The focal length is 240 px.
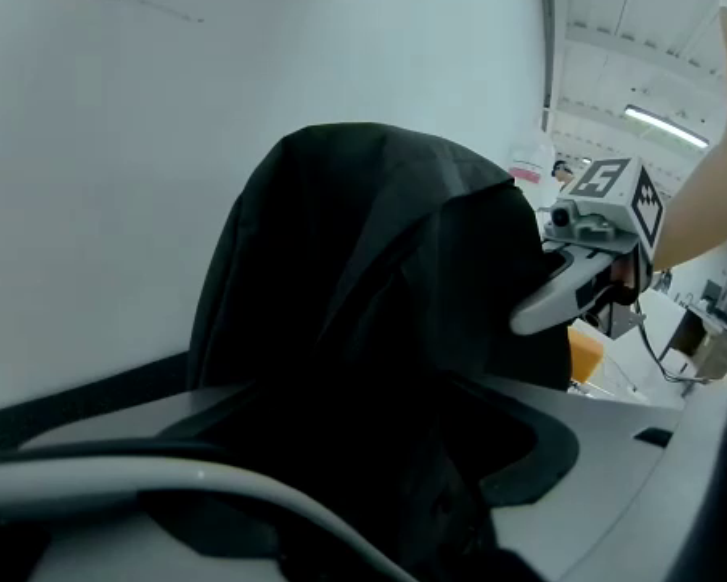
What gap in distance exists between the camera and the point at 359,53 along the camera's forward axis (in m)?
0.21

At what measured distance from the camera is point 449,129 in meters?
0.46

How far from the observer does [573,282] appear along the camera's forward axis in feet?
0.47

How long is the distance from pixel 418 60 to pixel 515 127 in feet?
4.22

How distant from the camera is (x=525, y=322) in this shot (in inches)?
5.74

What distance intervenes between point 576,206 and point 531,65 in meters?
1.88

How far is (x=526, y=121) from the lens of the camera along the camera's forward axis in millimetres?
1430

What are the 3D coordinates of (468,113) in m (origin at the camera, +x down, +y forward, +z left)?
(-0.460, 0.507, -0.282)

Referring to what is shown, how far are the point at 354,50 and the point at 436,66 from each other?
22.7cm

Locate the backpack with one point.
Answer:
(359, 269)

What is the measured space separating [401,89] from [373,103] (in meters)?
0.07

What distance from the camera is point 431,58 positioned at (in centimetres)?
30.2

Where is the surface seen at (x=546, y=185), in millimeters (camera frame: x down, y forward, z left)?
(-577, 1120, -1057)

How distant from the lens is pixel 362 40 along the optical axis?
0.655 feet

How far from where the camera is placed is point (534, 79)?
126.8 cm
